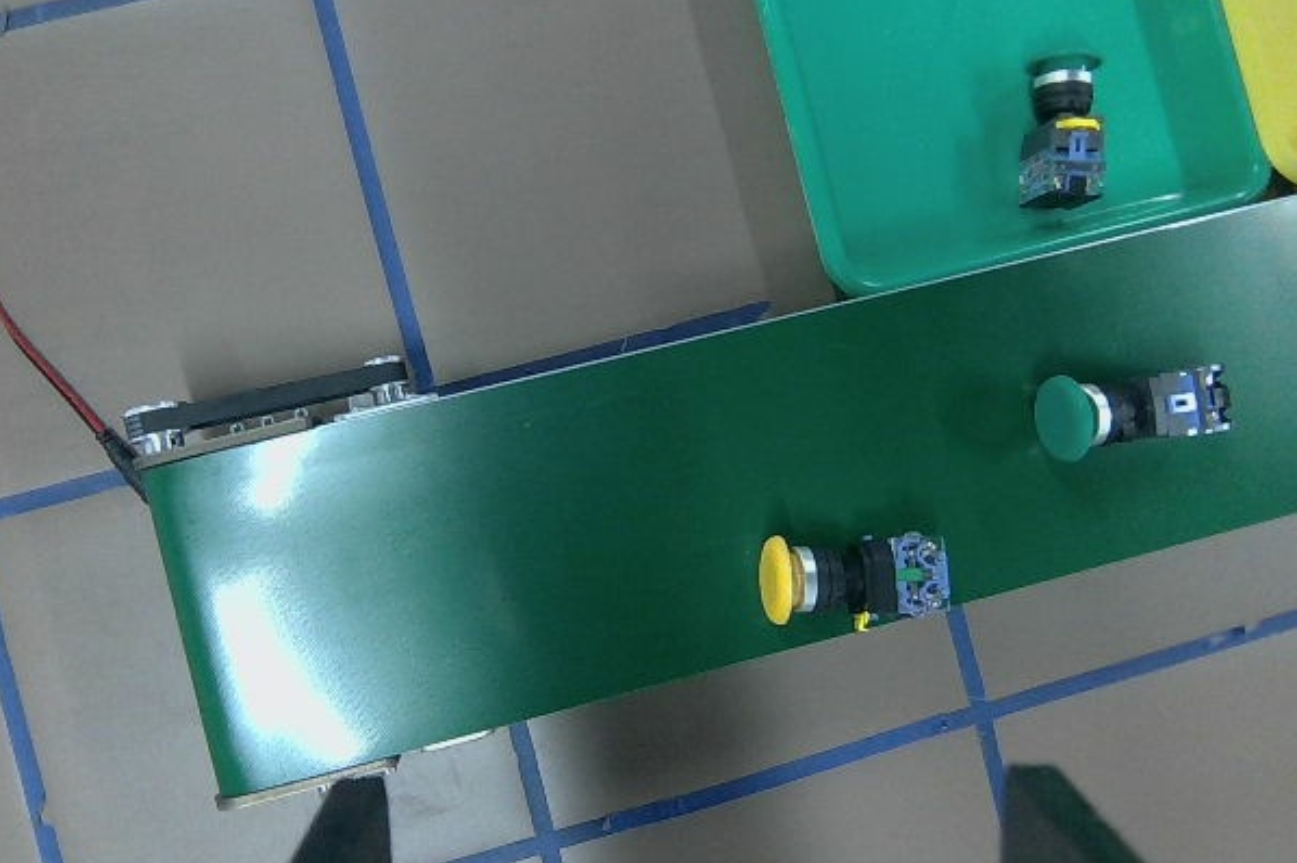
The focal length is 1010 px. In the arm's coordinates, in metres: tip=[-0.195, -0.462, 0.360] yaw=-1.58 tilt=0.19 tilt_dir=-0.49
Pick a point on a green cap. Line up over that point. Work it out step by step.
Green cap: pixel (1068, 417)
Going straight down, the gripper lands at: (585, 600)
Offset right in the image ≈ 0.215 m
Offset up in the image ≈ 0.078 m
Image right, in the arm's axes = (cos(yaw), sin(yaw)) = (cos(-1.58), sin(-1.58)) = (-0.009, -1.000)
Image up, in the arm's axes = (-sin(yaw), cos(yaw)) = (1.000, -0.009)
Move = offset right * image right + offset up * image up = 0.215 * (-0.009, -1.000) + 0.078 * (1.000, -0.009) = (0.076, -0.216) m
New position = tip + move = (-0.195, -0.462) + (0.076, -0.216) = (-0.119, -0.678) m
Length of the move = sqrt(0.076^2 + (-0.216)^2) = 0.229 m
Lined up to begin with (within 0.02 m)? 0.229 >= 0.02, so no
